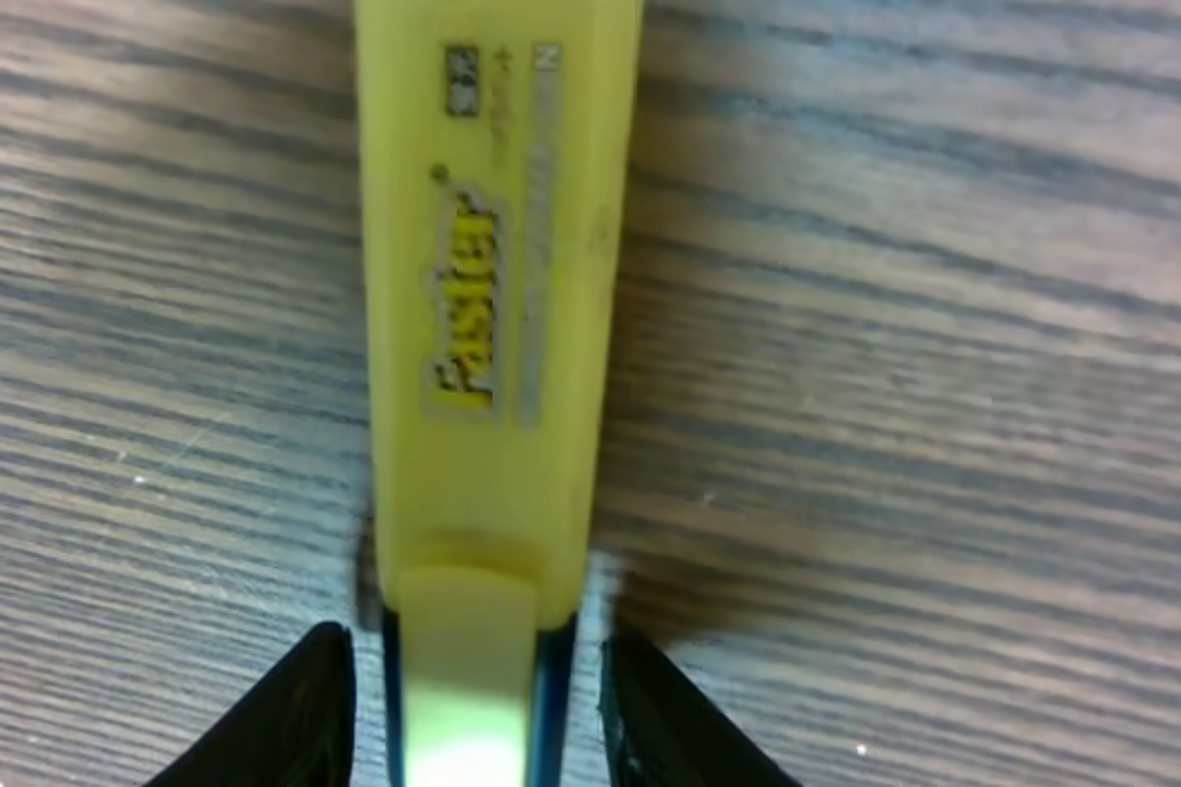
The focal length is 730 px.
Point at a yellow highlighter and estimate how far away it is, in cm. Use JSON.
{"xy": [495, 76], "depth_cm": 6.3}
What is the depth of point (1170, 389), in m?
0.08
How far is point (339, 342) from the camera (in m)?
0.09
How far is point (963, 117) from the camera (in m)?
0.07
